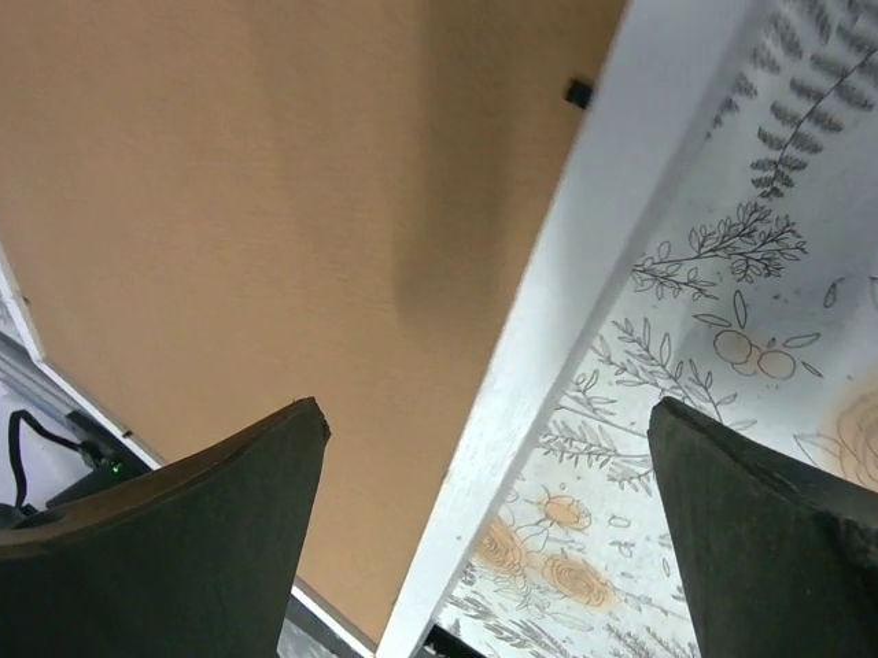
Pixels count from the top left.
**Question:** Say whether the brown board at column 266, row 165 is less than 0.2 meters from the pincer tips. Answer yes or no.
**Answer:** Yes

